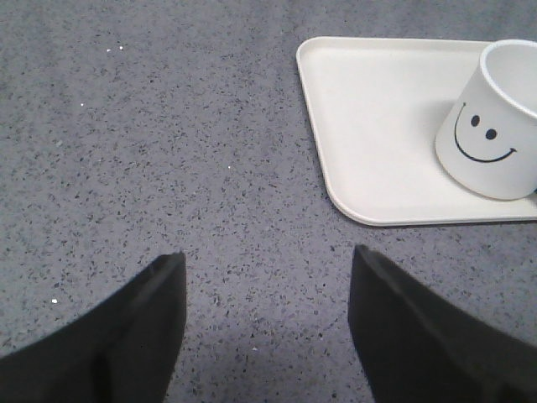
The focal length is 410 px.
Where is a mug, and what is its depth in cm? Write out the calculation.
Position in the image: (485, 143)
Edge pixels: (485, 48), (485, 195)
Apparent size = 195 - 48 = 147 px
Real size ≈ 10.9 cm
Depth = focal length * real size / apparent size = 410 * 10.9 / 147 = 30.4 cm
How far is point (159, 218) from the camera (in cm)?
28.3
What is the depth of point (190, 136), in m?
0.332
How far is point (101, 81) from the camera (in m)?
0.358
